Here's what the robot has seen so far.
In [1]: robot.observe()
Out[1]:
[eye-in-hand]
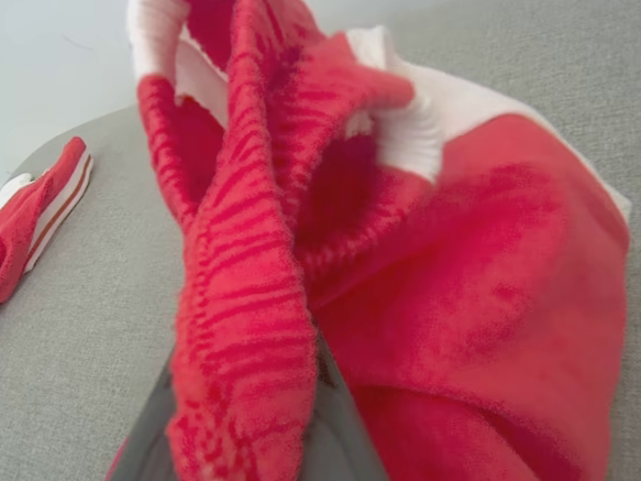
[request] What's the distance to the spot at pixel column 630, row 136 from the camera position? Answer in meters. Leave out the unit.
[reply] 0.202
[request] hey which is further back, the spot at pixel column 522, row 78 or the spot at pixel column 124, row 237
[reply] spot at pixel column 124, row 237
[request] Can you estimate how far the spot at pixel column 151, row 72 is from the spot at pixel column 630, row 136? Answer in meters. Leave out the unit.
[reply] 0.179
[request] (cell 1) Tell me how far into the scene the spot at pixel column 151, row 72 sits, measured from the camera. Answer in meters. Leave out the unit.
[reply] 0.088
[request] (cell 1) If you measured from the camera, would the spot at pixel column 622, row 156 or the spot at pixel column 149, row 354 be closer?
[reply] spot at pixel column 622, row 156
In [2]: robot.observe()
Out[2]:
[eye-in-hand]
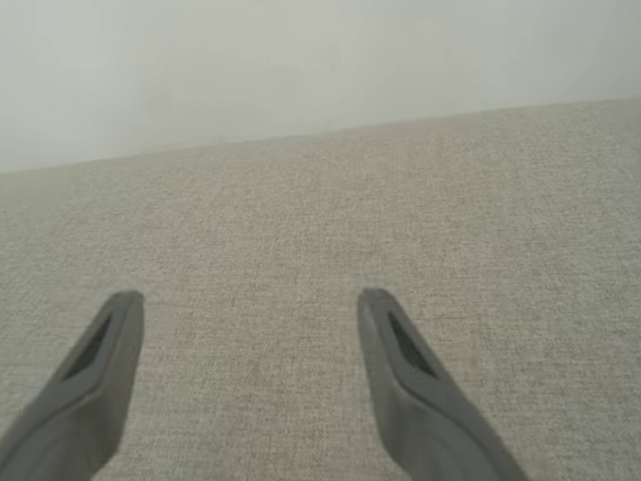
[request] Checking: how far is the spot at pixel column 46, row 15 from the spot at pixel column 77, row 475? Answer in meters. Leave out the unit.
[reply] 0.499
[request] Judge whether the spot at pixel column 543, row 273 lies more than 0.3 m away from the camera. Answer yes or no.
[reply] No
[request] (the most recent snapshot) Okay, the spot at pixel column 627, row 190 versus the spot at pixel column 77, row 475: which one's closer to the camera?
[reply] spot at pixel column 77, row 475
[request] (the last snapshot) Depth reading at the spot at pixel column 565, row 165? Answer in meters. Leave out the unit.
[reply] 0.250
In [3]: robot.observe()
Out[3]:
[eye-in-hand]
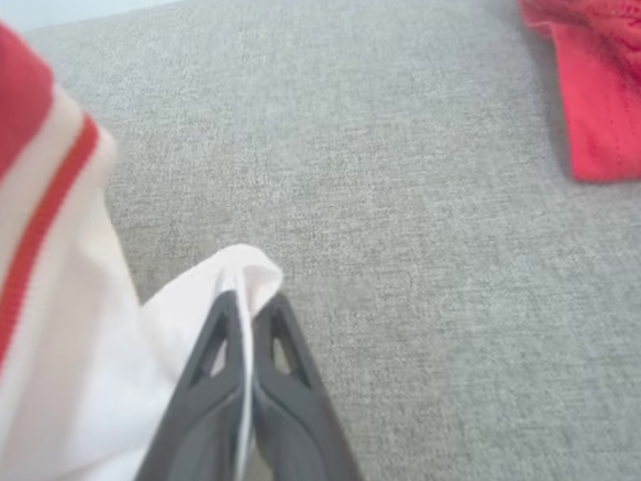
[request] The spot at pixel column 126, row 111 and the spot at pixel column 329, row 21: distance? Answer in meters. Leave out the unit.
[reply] 0.097
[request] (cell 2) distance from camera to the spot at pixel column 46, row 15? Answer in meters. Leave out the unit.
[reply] 0.458
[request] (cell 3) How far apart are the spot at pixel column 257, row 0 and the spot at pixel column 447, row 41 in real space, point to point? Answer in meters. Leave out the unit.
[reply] 0.107
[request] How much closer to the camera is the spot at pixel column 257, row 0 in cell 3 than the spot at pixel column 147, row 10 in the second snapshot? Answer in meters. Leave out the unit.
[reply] 0.181
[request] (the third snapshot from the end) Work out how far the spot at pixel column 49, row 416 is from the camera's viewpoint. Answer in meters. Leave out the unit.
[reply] 0.279
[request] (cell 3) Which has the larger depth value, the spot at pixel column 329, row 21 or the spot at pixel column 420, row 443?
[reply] spot at pixel column 329, row 21
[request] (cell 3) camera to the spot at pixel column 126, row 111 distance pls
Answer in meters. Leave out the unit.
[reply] 0.205
